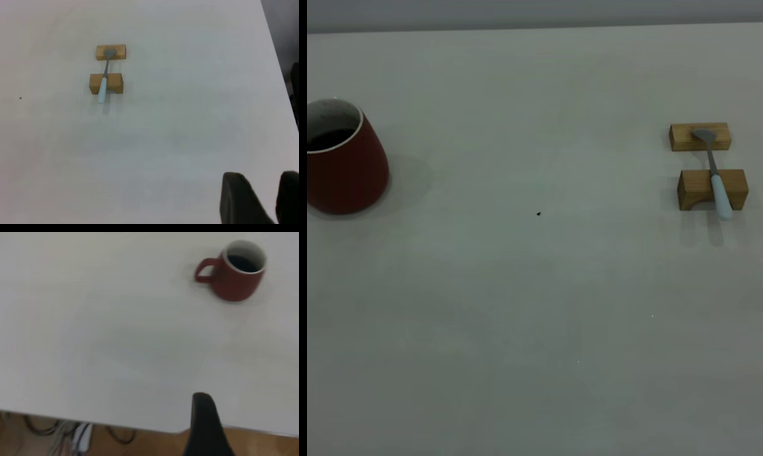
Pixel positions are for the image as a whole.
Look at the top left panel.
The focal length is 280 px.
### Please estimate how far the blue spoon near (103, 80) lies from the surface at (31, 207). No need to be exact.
~246 millimeters

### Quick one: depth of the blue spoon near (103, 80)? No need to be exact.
~527 millimeters

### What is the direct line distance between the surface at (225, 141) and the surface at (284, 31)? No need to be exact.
~577 millimeters

